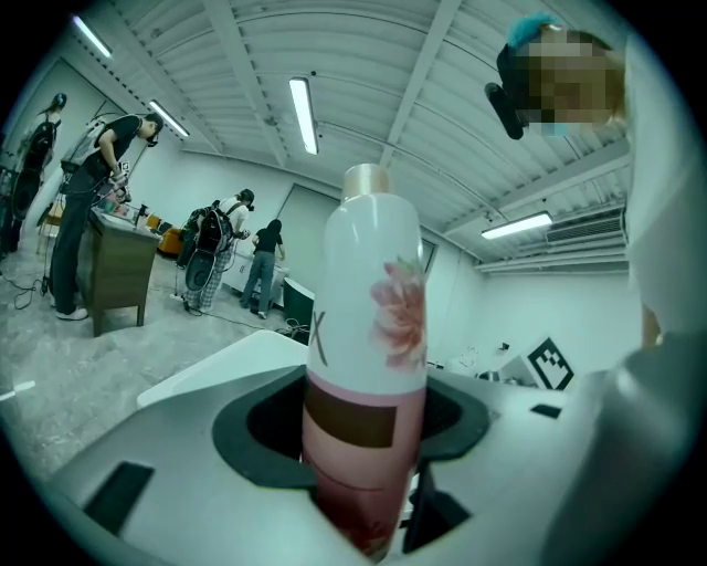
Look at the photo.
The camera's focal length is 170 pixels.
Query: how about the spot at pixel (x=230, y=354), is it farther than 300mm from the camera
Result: Yes.
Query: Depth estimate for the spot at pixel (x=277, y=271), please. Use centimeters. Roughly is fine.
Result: 280cm.
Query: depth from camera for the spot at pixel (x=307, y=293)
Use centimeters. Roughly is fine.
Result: 296cm.
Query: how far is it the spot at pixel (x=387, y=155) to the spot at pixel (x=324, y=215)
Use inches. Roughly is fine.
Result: 74in.
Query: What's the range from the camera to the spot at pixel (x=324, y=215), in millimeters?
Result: 3453mm.
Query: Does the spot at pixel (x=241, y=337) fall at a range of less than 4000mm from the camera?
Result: Yes.
